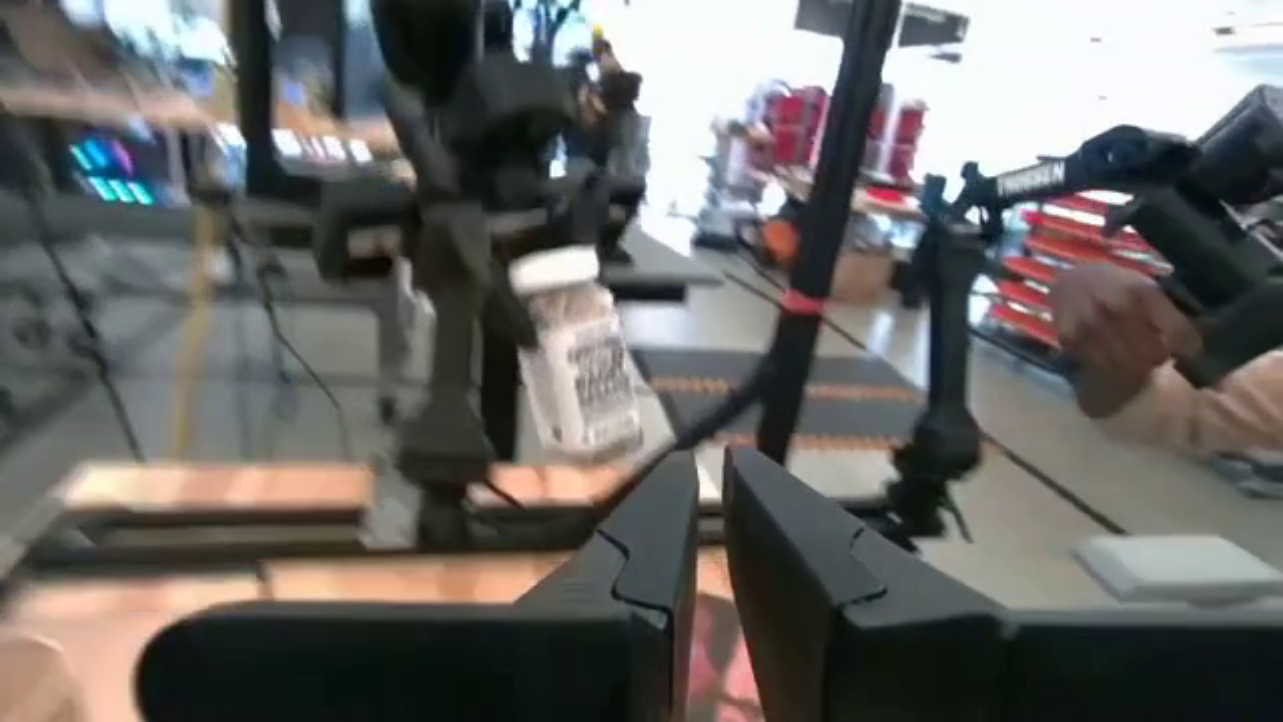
true length of the white-lidded jar at (x=576, y=378): 10.6 cm
the white-lidded jar at (x=576, y=378) est. width: 5.5 cm
the lid at (x=542, y=271) range from camera: 32.5 cm
